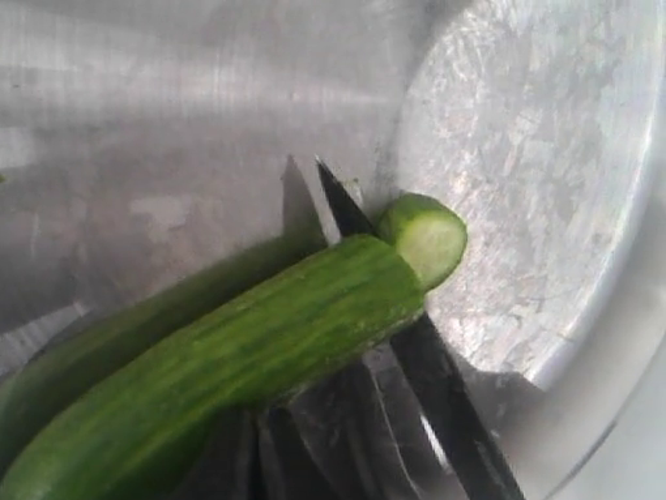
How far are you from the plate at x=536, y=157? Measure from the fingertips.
11.9 cm
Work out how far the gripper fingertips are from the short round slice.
6.4 cm
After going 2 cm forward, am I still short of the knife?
Yep
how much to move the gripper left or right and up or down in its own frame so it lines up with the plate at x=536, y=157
Right: 7.8 cm / up: 4.2 cm
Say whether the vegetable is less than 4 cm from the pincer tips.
Yep
